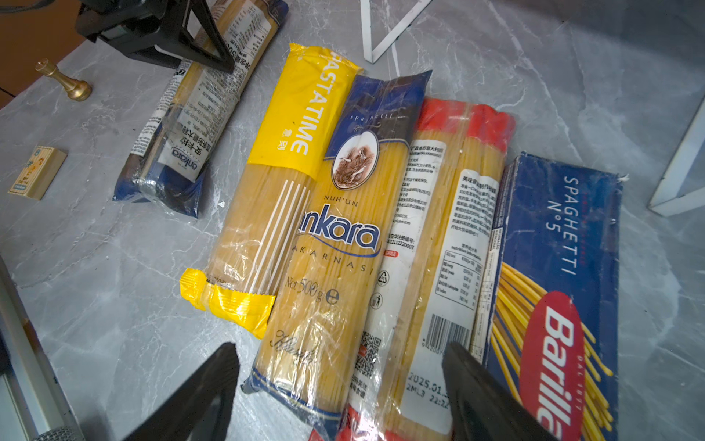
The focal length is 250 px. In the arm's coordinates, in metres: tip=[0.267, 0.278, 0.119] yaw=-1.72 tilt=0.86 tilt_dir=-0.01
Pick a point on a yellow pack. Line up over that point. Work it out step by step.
Yellow pack: at (233, 290)
Going straight down, the gripper lands at: (358, 339)
Error right in the image ≈ -0.090 m
Error up in the image ≈ 0.031 m
Image right, in the arm's axes = (cos(yaw), sin(yaw)) = (cos(-1.72), sin(-1.72)) = (-0.149, -0.989)
Image up, in the arm's axes = (-sin(yaw), cos(yaw)) = (0.989, -0.149)
Move = error right × image right + error up × image up = -0.090 × (-0.149, -0.989) + 0.031 × (0.989, -0.149) = (0.044, 0.084) m
Goal = tip + move = (0.267, 0.278) + (0.044, 0.084) = (0.311, 0.362) m
Length of the move = √(0.044² + 0.084²) = 0.095 m
Lined up already (within 0.02 m)? 0.095 ≥ 0.02, so no
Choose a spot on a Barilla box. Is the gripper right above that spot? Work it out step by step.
Barilla box: at (544, 333)
Going straight down, the gripper lands at: (358, 339)
Error right in the image ≈ 0.109 m
Error up in the image ≈ 0.004 m
Image right, in the arm's axes = (cos(yaw), sin(yaw)) = (cos(-1.72), sin(-1.72)) = (-0.149, -0.989)
Image up, in the arm's axes = (-sin(yaw), cos(yaw)) = (0.989, -0.149)
Move = error right × image right + error up × image up = 0.109 × (-0.149, -0.989) + 0.004 × (0.989, -0.149) = (-0.012, -0.108) m
Goal = tip + move = (0.267, 0.278) + (-0.012, -0.108) = (0.255, 0.170) m
Length of the move = √((-0.012)² + (-0.108)²) = 0.109 m
Lined up (within 0.02 m)? 0.109 ≥ 0.02, so no
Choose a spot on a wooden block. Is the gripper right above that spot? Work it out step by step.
Wooden block: at (50, 164)
Going straight down, the gripper lands at: (358, 339)
Error right in the image ≈ -0.365 m
Error up in the image ≈ 0.174 m
Image right, in the arm's axes = (cos(yaw), sin(yaw)) = (cos(-1.72), sin(-1.72)) = (-0.149, -0.989)
Image up, in the arm's axes = (-sin(yaw), cos(yaw)) = (0.989, -0.149)
Move = error right × image right + error up × image up = -0.365 × (-0.149, -0.989) + 0.174 × (0.989, -0.149) = (0.226, 0.335) m
Goal = tip + move = (0.267, 0.278) + (0.226, 0.335) = (0.493, 0.613) m
Length of the move = √(0.226² + 0.335²) = 0.404 m
Lined up (within 0.02 m)? 0.404 ≥ 0.02, so no
